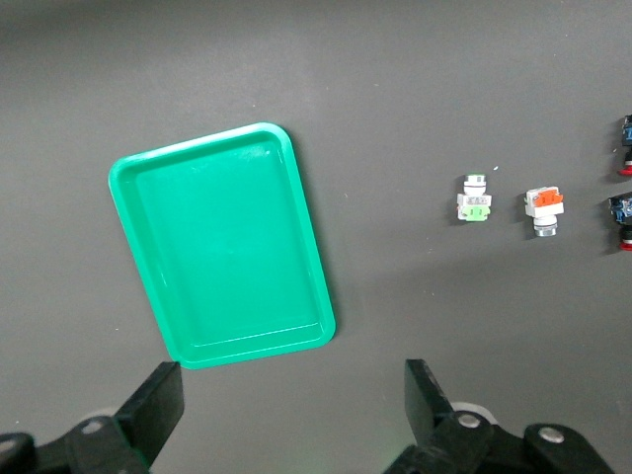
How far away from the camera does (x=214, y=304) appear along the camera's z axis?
593 mm

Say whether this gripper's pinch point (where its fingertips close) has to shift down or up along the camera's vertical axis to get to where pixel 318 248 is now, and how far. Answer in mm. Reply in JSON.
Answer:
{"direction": "up", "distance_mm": 52}

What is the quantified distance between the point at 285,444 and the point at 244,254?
0.34 m

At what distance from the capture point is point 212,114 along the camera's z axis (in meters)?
0.53

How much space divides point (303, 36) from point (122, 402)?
0.65 m

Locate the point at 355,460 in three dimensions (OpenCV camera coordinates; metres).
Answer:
(0.063, 0.376, 0.652)

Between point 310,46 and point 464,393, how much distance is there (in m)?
0.56

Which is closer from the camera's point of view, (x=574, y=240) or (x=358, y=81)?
(x=358, y=81)

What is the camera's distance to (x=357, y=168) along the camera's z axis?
53.2 cm

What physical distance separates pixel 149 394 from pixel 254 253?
44.8 centimetres

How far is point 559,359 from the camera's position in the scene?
585 mm

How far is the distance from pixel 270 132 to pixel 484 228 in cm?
32.6

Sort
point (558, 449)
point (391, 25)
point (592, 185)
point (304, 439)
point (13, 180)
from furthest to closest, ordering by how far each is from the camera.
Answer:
point (304, 439)
point (13, 180)
point (592, 185)
point (391, 25)
point (558, 449)

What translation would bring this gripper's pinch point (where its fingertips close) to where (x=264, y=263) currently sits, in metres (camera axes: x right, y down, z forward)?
(-0.071, -0.030, 0.408)

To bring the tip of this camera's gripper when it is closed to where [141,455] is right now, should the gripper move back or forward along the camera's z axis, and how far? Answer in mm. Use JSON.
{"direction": "back", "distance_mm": 45}

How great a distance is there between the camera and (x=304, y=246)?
54.2cm

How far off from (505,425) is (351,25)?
64.7 cm

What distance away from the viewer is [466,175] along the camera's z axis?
1.725 feet

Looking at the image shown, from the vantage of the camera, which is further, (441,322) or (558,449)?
(441,322)

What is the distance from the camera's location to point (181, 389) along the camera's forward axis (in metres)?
0.15

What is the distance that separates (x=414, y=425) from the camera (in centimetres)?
13.7

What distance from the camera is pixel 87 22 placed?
1.661 feet

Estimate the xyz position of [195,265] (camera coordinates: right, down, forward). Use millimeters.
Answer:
(-188, 36, 579)

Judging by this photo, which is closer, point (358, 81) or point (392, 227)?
point (358, 81)

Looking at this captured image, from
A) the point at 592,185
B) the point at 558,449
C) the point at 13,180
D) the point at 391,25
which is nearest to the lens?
the point at 558,449

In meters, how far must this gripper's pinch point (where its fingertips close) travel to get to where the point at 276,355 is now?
0.47

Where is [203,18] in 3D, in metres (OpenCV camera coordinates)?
(-0.151, -0.292, 0.498)
